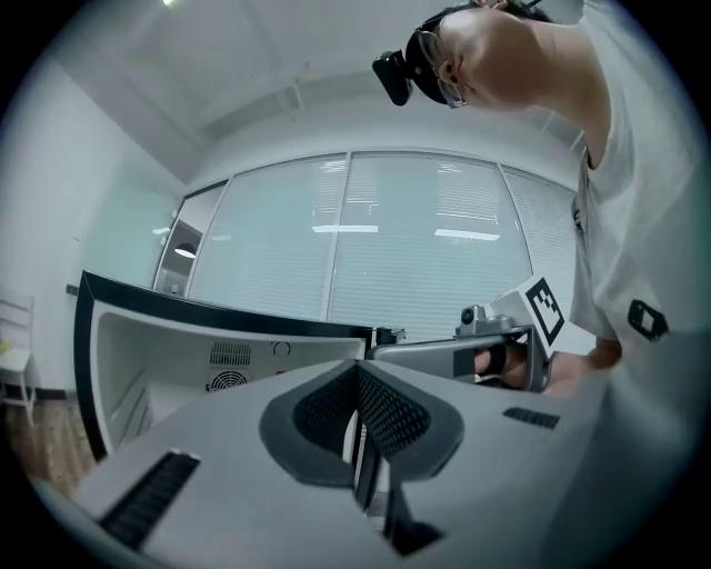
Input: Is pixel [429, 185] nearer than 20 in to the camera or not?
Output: No
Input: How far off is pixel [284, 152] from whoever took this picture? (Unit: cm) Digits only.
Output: 114.8
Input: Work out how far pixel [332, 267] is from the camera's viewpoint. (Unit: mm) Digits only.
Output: 814
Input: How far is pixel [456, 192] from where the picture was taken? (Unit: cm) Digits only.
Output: 85.0
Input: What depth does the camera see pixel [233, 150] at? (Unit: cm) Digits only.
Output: 134.8
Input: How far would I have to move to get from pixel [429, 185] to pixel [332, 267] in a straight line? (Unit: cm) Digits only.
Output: 76.6
